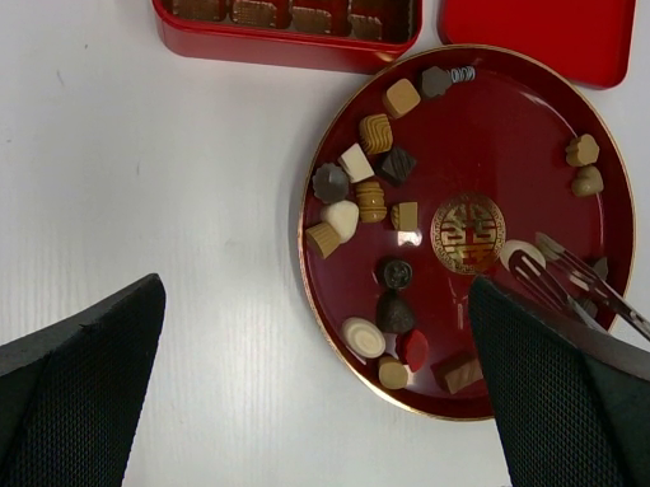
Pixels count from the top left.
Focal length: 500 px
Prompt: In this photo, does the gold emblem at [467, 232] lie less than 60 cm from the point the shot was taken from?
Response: Yes

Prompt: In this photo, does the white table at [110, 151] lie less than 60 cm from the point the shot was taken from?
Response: Yes

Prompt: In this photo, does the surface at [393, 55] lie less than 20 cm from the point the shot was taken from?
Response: No

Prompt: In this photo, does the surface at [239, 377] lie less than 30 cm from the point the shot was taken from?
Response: No

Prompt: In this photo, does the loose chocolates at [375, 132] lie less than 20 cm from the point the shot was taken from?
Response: No

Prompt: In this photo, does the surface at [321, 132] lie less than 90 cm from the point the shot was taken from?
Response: Yes

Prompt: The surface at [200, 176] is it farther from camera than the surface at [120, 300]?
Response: Yes

